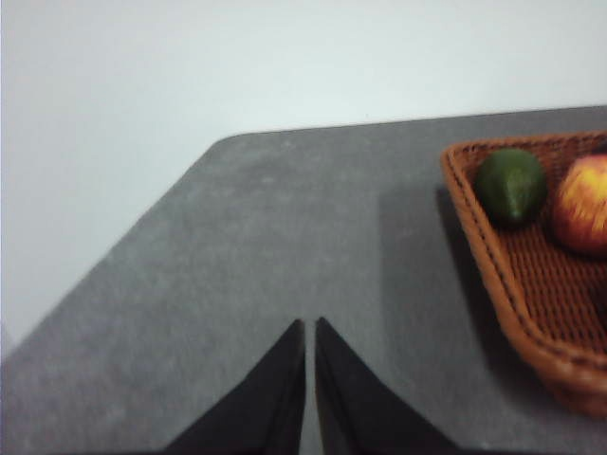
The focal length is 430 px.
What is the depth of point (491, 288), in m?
0.237
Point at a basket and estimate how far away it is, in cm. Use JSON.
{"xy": [531, 283], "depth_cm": 30.9}
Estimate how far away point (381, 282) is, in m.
0.346
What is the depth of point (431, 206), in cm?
44.4
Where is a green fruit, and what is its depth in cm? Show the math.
Pixel: (510, 185)
Edges: (494, 150), (529, 221)
Size in the image = √((529 − 494)² + (221 − 150)²) = 79 px
True size ≈ 7.0 cm
Depth = focal length × true size ÷ size in the image = 430 × 7.0 ÷ 79 = 38.1 cm
